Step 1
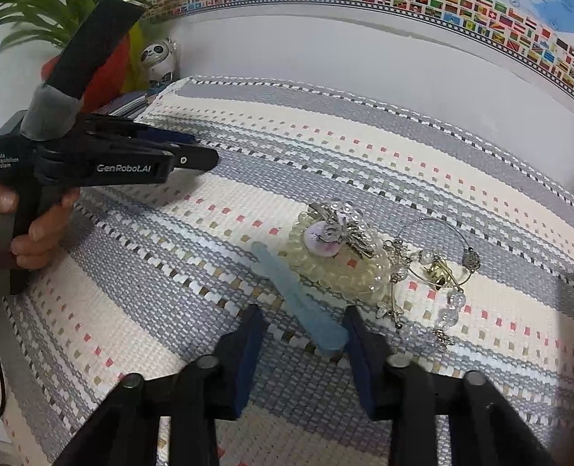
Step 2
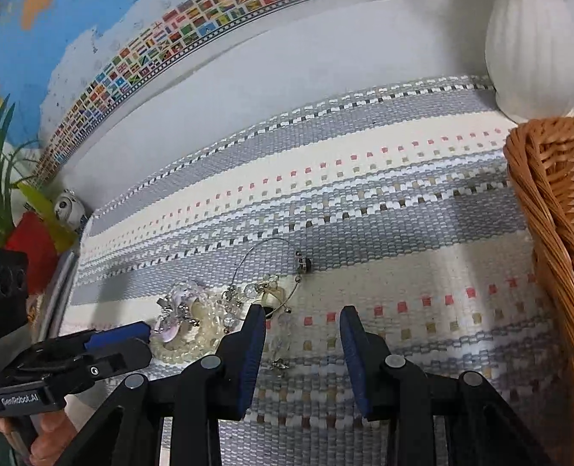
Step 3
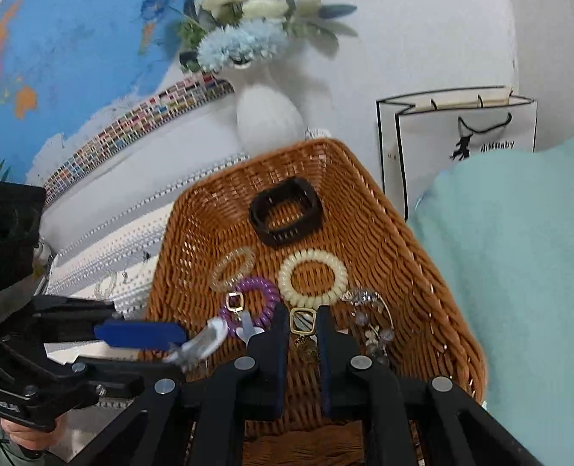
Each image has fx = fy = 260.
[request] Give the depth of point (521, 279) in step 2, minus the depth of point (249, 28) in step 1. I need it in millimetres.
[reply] -197
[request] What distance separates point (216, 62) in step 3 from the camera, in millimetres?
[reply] 255
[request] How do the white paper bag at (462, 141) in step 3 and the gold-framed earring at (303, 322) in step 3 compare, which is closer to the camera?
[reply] gold-framed earring
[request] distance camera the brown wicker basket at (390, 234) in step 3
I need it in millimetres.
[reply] 158
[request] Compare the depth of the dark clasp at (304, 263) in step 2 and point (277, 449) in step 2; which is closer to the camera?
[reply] point (277, 449) in step 2
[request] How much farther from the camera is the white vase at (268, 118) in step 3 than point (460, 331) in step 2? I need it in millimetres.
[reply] 226
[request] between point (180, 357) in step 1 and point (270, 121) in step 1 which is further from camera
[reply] point (270, 121) in step 1
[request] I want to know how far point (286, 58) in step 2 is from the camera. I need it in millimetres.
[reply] 227
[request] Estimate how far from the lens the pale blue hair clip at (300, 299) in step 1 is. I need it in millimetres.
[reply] 129
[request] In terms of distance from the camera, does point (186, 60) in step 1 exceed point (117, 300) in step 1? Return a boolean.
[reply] True
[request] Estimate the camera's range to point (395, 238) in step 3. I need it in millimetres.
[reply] 152
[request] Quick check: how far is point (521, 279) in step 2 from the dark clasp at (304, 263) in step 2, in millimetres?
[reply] 130
